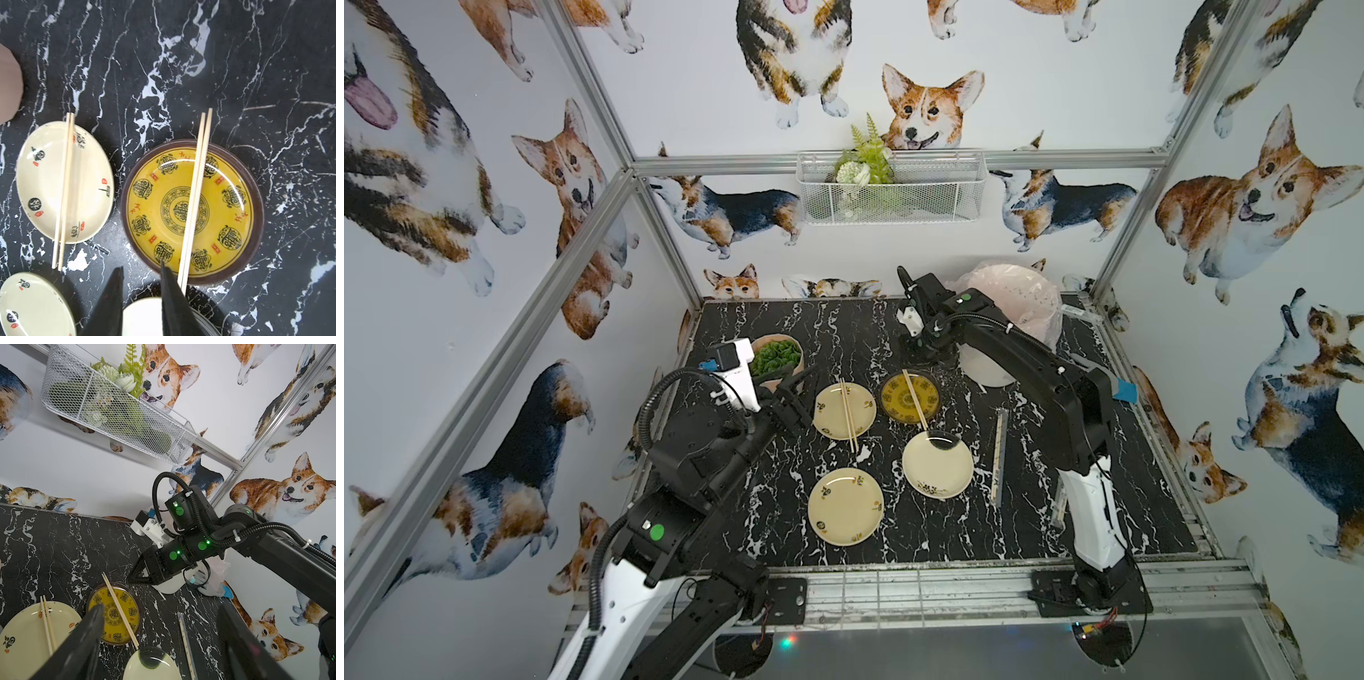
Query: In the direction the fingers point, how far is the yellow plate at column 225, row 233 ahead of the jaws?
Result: Roughly 0.092 metres.
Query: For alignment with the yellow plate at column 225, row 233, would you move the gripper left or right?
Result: Right.
